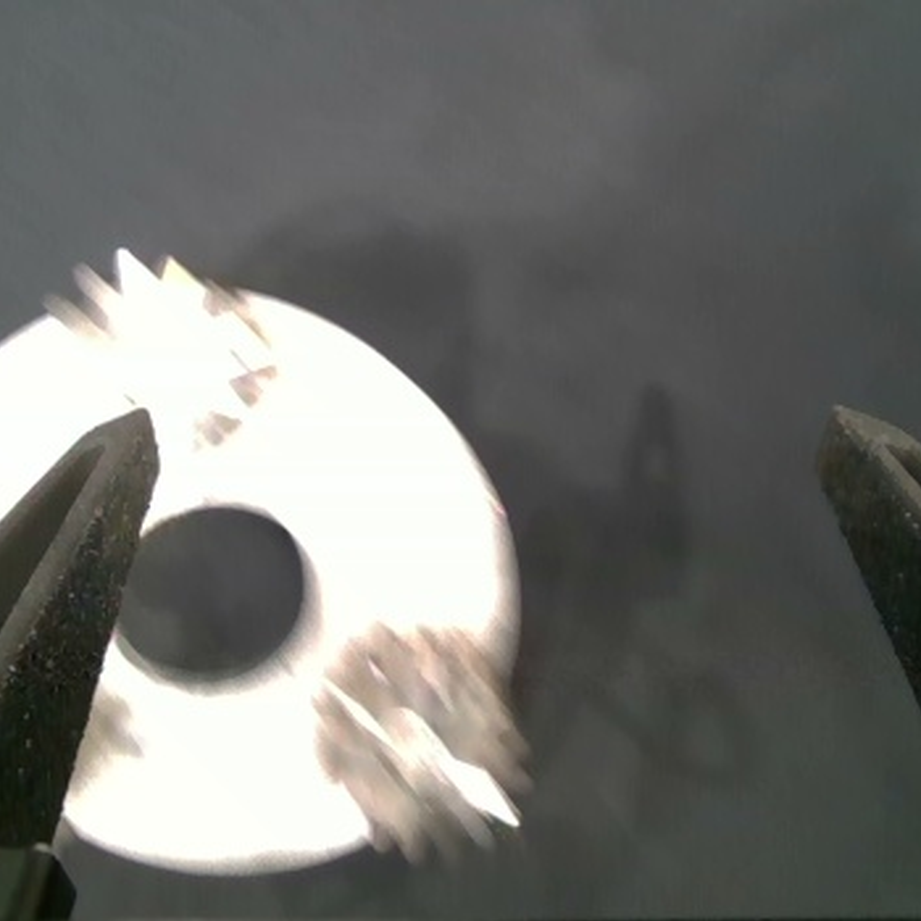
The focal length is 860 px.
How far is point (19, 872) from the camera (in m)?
0.06
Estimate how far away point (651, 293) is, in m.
0.20
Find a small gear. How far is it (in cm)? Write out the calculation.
Pixel: (417, 746)
Edge pixels: (330, 775), (507, 707)
Span in pixels = √((507 - 330)² + (775 - 707)²) = 190 px
Actual span ≈ 4.7 cm
Distance from the camera = focal length × actual span / span in pixels = 860 × 4.7 / 190 = 21.3 cm
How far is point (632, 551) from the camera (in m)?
0.21
